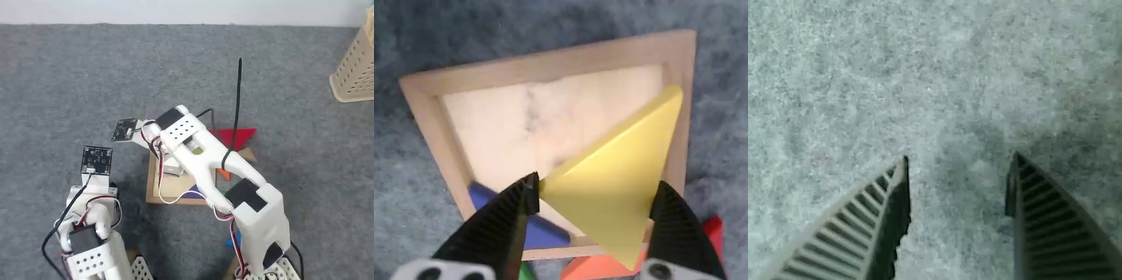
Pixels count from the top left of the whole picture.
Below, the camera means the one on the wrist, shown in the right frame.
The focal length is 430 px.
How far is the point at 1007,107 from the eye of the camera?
0.140m

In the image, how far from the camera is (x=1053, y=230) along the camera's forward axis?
0.317 ft

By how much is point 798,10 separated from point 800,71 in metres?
0.024

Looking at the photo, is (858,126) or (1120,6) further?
(858,126)

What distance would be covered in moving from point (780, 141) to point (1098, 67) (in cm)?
11.6

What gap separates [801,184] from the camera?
0.159 m

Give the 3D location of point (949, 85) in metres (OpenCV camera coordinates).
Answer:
(0.005, -0.019, 0.146)

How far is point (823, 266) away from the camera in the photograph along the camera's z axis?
90 mm

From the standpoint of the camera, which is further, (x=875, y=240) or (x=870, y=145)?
(x=870, y=145)

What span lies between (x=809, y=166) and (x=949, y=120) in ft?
0.181

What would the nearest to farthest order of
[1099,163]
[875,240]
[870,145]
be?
[875,240], [1099,163], [870,145]

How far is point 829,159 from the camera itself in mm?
157

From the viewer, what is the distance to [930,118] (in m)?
0.147

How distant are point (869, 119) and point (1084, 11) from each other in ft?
0.266

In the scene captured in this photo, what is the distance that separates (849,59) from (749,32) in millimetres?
45

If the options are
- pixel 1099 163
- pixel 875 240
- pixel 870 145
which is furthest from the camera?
pixel 870 145

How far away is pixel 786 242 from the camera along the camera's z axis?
0.518 feet

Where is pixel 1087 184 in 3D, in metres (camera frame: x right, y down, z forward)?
(0.047, 0.014, 0.132)

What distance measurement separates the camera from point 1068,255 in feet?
0.294

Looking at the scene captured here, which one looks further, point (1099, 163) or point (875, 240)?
point (1099, 163)

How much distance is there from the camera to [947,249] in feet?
0.471

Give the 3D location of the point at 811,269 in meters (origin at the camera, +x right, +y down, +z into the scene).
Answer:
(-0.025, 0.026, 0.090)
